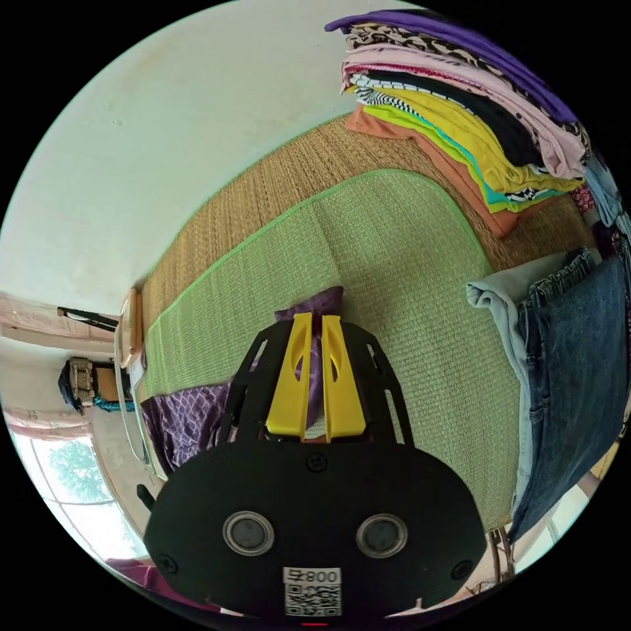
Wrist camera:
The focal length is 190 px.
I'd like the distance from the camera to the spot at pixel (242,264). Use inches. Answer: 13.2 in.
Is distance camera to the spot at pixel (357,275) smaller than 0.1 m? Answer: Nope.
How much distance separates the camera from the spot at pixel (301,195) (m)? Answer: 0.294 m.
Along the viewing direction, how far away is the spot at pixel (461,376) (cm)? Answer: 17.7 cm.
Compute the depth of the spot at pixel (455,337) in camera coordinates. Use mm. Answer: 185 mm.
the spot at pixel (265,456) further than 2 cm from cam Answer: Yep.
